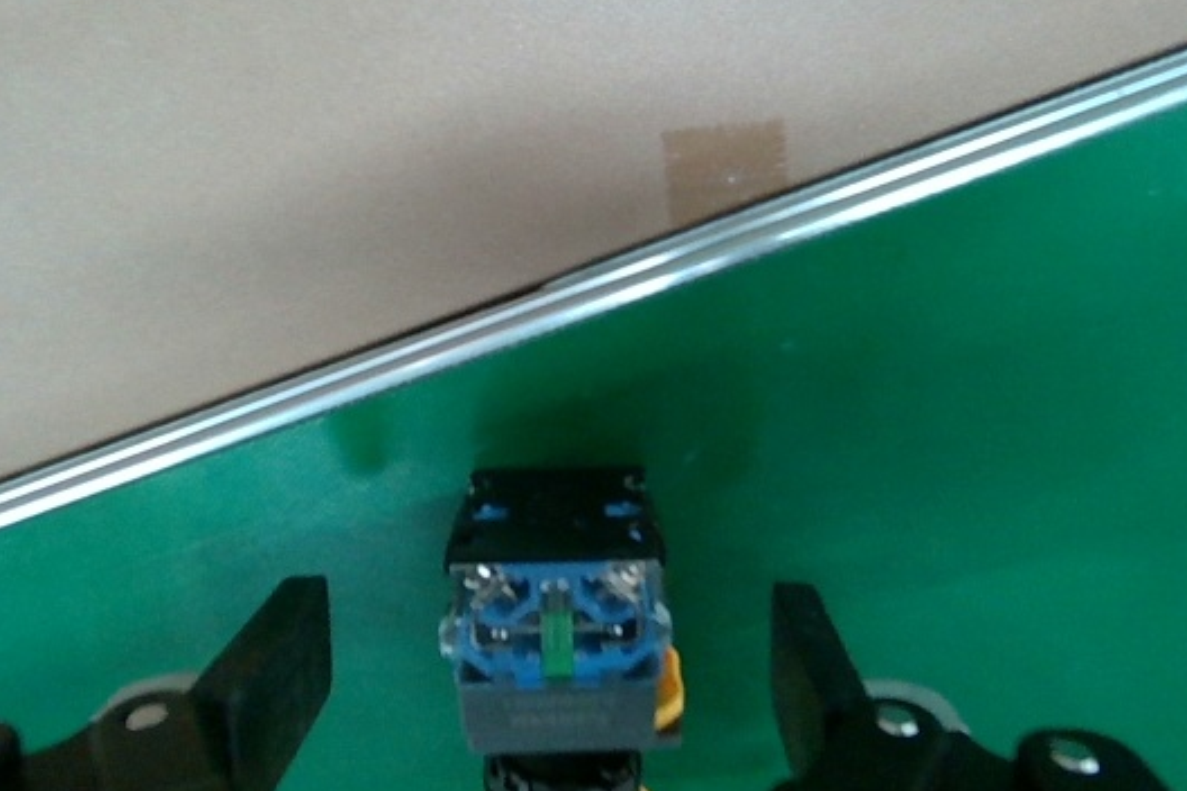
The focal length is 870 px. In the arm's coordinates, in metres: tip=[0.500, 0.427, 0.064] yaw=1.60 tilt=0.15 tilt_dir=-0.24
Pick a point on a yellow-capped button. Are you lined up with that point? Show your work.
Yellow-capped button: pixel (558, 637)
Where the gripper would land: (557, 612)
Error right in the picture ≈ 0.003 m
Error up in the picture ≈ 0.015 m (measured parallel to the ground, though from here the point appears below the landing spot)
Picture right, in the arm's axes = (cos(yaw), sin(yaw)) = (cos(1.60), sin(1.60)) = (-0.029, 1.000)
Picture up, in the arm's axes = (-sin(yaw), cos(yaw)) = (-1.000, -0.029)
Move = error right × picture right + error up × picture up = 0.003 × (-0.029, 1.000) + 0.015 × (-1.000, -0.029) = (-0.015, 0.003) m
Target = tip + move = (0.500, 0.427) + (-0.015, 0.003) = (0.485, 0.430) m
Distance to move = √((-0.015)² + 0.003²) = 0.015 m
Lined up (within 0.02 m)? 0.015 < 0.02, so yes
